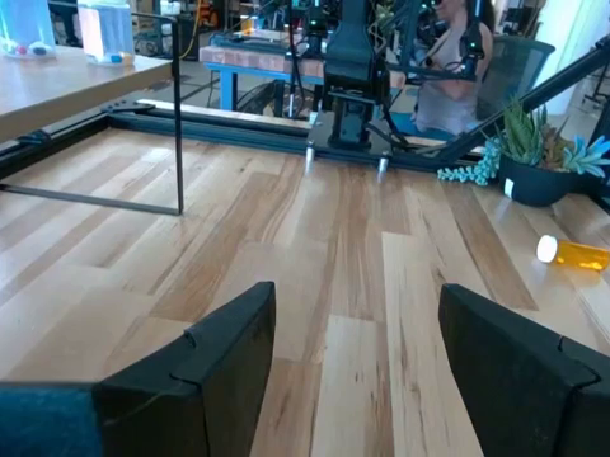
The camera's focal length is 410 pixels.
Query: From the wrist camera view, is the pale yellow bottle near (558, 251) on the gripper's left side? (yes/no)
Result: No
Query: Which way, up or down in its own camera frame, should the end effector shift to point directly at the light blue bottle near (18, 32)? Answer in a sentence.
Result: Camera frame says up.
Query: Relative to the gripper, is the light blue bottle near (18, 32) on the left? (yes/no)
Result: Yes
Query: How far forward along the approach axis does the light blue bottle near (18, 32) sit relative to the gripper's fingertips? Answer in a sentence.
Result: The light blue bottle near (18, 32) is 220 mm ahead.
